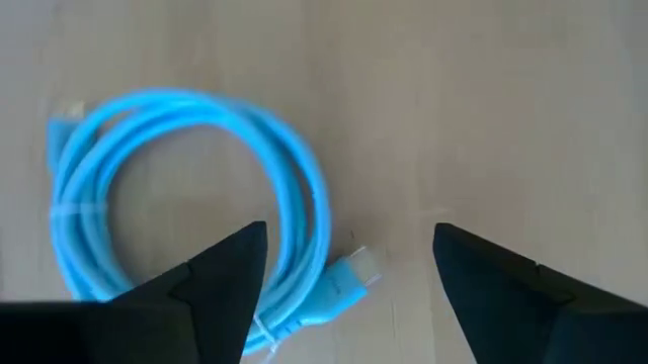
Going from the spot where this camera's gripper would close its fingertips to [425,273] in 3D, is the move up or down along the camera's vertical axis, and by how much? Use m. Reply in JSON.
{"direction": "down", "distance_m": 0.025}

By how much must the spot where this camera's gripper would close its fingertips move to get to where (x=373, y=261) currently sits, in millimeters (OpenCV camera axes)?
(13, 20, 47)

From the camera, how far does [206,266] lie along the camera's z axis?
7.2cm

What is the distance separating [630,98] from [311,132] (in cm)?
14.0

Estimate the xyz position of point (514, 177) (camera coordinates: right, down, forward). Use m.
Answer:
(0.087, -0.001, 0.147)

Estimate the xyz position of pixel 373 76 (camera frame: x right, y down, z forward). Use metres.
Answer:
(0.024, -0.049, 0.157)

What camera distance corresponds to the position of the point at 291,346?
16.2 centimetres

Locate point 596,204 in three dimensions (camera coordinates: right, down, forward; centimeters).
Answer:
(12.0, 1.1, 14.2)

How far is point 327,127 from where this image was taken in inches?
6.30

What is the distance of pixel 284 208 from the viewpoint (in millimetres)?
147

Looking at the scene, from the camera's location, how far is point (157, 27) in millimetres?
174

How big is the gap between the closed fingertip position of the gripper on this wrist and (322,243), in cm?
3.7

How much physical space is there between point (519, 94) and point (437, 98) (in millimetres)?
36

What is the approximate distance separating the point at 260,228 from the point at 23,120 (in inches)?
7.11

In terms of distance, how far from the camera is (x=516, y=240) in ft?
0.48

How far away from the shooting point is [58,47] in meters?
0.18

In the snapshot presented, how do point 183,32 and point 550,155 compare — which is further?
point 183,32

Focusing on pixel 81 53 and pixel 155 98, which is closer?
pixel 155 98

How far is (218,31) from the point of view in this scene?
169mm

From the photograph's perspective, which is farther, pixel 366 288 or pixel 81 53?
pixel 81 53

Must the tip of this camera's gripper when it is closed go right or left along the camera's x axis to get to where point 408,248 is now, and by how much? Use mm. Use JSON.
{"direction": "right", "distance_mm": 30}

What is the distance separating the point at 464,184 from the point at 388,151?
38 millimetres

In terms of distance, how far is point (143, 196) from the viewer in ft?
0.57

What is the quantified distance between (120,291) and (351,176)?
0.12 meters
